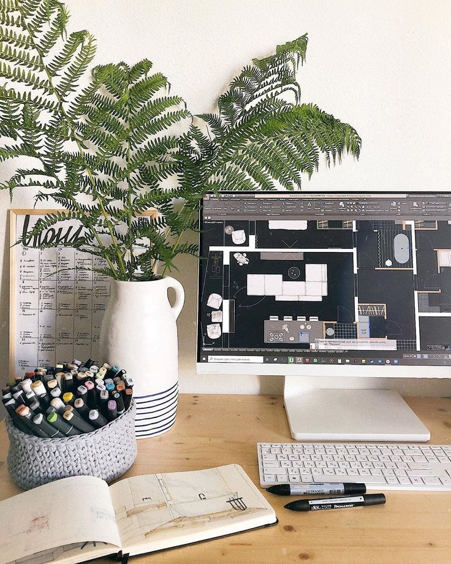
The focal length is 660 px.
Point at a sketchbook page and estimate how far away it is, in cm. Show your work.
Pixel: (185, 507)
Endpoints: (116, 515), (264, 498)
Size in pixels = sqrt((264 - 116)^2 + (515 - 498)^2) = 149 px
Actual size ≈ 20.6 cm
Distance from the camera = focal length * actual size / size in pixels = 660 * 20.6 / 149 = 91.2 cm
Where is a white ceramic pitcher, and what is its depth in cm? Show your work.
Pixel: (145, 347)
Endpoints: (138, 282), (156, 434)
Size in pixels = sqrt((156 - 138)^2 + (434 - 282)^2) = 153 px
Actual size ≈ 26.0 cm
Distance from the camera = focal length * actual size / size in pixels = 660 * 26.0 / 153 = 112.2 cm
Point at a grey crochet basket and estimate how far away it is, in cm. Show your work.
Pixel: (72, 453)
Endpoints: (7, 463), (136, 442)
Size in pixels = sqrt((136 - 7)^2 + (463 - 442)^2) = 131 px
Actual size ≈ 18.9 cm
Distance from the camera = focal length * actual size / size in pixels = 660 * 18.9 / 131 = 95.2 cm
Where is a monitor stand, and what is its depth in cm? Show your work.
Pixel: (348, 415)
Endpoints: (285, 405), (428, 431)
Size in pixels = sqrt((428 - 285)^2 + (431 - 405)^2) = 145 px
Actual size ≈ 26.1 cm
Distance from the camera = focal length * actual size / size in pixels = 660 * 26.1 / 145 = 118.8 cm
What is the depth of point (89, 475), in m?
0.963
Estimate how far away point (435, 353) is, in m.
1.178
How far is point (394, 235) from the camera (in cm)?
119.6
